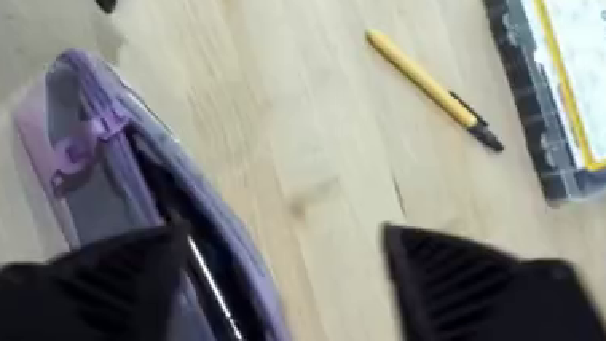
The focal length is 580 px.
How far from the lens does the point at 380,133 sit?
1.476 feet

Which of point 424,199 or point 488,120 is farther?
point 488,120

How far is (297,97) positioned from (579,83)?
24.0 centimetres

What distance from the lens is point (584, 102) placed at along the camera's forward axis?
48.8 centimetres

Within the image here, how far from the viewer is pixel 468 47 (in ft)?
1.630

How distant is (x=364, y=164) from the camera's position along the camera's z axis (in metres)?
0.440

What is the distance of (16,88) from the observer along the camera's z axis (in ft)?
1.151

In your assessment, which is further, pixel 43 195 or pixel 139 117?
pixel 43 195

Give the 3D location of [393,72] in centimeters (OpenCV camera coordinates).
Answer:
(7.0, -7.7, 46.3)

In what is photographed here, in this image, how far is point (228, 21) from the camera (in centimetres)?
41.3

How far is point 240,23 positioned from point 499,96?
232 mm

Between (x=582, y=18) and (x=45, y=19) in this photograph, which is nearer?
(x=45, y=19)

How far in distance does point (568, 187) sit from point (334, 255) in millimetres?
205

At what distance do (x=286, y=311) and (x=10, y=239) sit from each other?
0.181 m

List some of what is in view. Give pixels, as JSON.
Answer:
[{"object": "clear plastic box", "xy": [528, 117]}]

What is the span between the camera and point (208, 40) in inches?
15.94

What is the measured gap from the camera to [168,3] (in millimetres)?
397

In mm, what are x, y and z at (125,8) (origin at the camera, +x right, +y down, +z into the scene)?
(-118, -107, 385)
